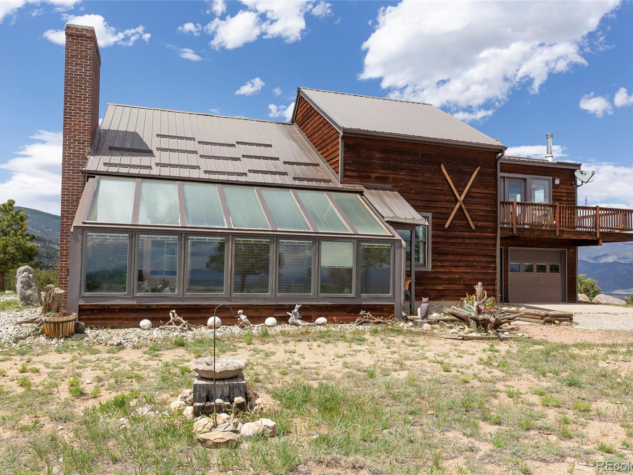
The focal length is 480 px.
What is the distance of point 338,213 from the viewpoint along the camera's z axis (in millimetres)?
11975

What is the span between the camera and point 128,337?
882 centimetres

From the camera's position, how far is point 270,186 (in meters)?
12.6

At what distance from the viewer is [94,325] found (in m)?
9.46

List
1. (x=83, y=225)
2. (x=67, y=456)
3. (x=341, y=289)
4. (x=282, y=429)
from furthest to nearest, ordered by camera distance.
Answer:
(x=341, y=289) → (x=83, y=225) → (x=282, y=429) → (x=67, y=456)

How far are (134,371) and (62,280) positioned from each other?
6.48 m

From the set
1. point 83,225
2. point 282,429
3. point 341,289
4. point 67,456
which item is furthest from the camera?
point 341,289

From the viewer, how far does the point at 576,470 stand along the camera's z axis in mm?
3776

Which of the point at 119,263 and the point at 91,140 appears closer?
the point at 119,263

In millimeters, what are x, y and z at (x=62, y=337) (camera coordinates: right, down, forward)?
(-4615, 1821, 8588)

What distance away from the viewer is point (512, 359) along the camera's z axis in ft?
25.4

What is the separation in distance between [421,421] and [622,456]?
170cm

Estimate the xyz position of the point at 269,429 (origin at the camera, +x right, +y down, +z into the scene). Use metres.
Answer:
(-0.43, 1.73, 4.29)

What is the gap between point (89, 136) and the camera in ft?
40.6

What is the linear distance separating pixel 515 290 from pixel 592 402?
47.1 ft

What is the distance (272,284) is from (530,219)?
10.6 meters

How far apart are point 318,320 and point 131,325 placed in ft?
13.0

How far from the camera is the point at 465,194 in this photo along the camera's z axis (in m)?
15.0

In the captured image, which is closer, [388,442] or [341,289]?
[388,442]

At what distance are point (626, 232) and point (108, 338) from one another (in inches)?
710

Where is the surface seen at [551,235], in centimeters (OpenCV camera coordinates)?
(851, -7, 1730)

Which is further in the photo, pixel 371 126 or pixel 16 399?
pixel 371 126

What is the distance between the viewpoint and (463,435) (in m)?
4.45
